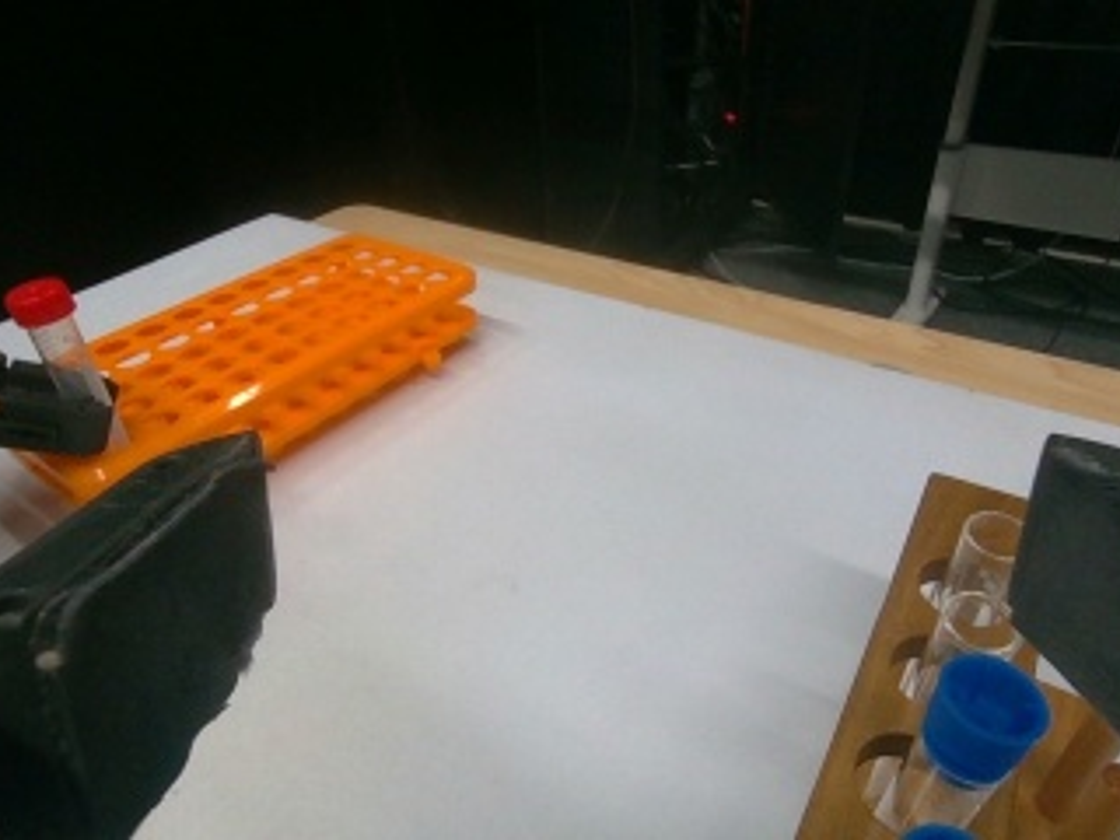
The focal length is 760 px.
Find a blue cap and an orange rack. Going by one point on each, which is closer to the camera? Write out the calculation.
Blue cap: at (988, 705), depth ≈ 12.2 cm
Orange rack: at (267, 355), depth ≈ 38.6 cm
Comparison: 12.2 < 38.6
Answer: blue cap
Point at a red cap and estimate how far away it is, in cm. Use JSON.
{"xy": [40, 299], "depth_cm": 28.0}
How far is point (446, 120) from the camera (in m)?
1.683
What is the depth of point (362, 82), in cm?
156.8
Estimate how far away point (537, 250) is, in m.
0.645
